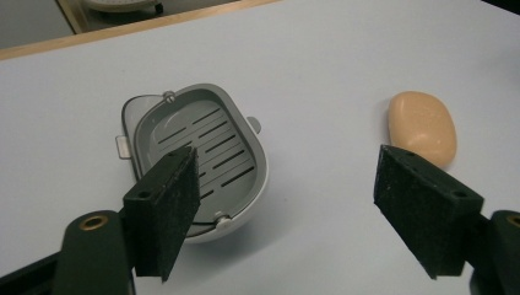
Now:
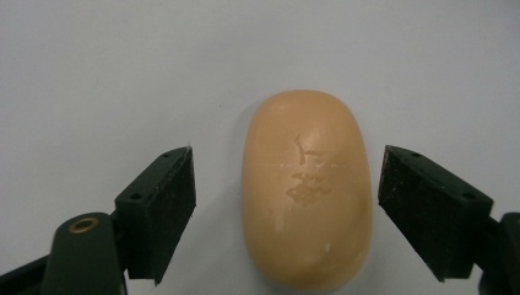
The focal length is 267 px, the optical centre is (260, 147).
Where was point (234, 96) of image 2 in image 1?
[374, 95]
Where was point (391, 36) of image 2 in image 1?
[458, 87]
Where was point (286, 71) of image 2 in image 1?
[400, 90]
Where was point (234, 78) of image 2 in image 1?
[373, 88]
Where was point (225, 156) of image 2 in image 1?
[371, 117]
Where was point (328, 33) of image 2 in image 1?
[422, 80]
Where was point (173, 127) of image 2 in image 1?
[342, 101]
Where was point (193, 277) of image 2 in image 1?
[359, 158]
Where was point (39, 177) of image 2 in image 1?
[273, 106]
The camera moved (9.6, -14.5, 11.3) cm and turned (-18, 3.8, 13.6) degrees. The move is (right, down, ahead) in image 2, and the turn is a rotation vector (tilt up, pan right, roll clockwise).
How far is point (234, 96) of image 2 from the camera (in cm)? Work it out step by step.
In image 1: (374, 95)
Lens distortion: small
Without the rotation = (374, 95) rotated by (18, -3.8, -13.6) degrees = (340, -25)
Parallax in y = -25 − 96 = -121 px
Pixels from centre = -25 − 147 = -172 px
Depth = (focal length × move down − pixels from centre × move ahead) / parallax = (267 × (-14.5) − (-172) × 11.3) / (-121) = (-3871.5 − (-1943.6)) / (-121) = -1927.9 / (-121) = 15.9 cm
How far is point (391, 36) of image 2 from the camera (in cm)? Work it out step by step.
In image 1: (458, 87)
Lens distortion: small
Without the rotation = (458, 87) rotated by (18, -3.8, -13.6) degrees = (429, -56)
Parallax in y = -56 − 36 = -92 px
Pixels from centre = -56 − 147 = -203 px
Depth = (focal length × move down − pixels from centre × move ahead) / parallax = (267 × (-14.5) − (-203) × 11.3) / (-92) = (-3871.5 − (-2293.9)) / (-92) = -1577.6 / (-92) = 17.1 cm
